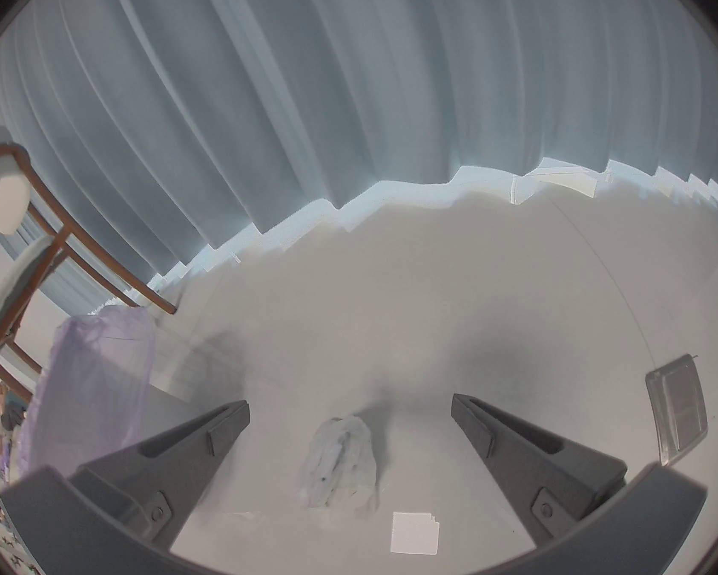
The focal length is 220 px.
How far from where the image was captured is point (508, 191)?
330 mm

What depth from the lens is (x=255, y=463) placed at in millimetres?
210

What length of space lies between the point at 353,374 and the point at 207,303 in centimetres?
42.8

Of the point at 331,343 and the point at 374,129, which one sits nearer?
the point at 331,343

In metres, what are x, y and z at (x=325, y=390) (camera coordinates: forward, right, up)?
(0.249, -0.041, -0.124)

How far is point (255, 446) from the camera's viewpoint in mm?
225

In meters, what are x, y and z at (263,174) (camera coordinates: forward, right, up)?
(0.448, -0.216, 0.257)

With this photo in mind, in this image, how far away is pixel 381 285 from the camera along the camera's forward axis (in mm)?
315

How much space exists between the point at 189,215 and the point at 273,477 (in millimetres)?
632

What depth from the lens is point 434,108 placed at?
0.318m

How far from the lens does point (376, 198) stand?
0.463 meters

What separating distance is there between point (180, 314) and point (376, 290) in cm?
54.7

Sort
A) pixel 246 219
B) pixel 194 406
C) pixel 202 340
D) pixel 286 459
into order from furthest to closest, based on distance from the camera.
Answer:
pixel 246 219
pixel 202 340
pixel 194 406
pixel 286 459

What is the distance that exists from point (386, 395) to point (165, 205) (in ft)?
2.526

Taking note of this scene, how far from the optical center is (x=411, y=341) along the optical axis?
0.818 ft

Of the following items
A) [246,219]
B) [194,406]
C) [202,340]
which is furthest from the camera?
[246,219]

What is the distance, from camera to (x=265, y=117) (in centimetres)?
38.4

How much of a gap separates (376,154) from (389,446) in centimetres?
51.3

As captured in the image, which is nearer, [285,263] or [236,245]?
[285,263]

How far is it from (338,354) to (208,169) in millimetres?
566

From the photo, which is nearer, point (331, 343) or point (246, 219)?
point (331, 343)

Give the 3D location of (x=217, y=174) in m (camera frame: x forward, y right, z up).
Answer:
(0.482, -0.367, 0.299)

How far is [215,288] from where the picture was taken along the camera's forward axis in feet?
1.619
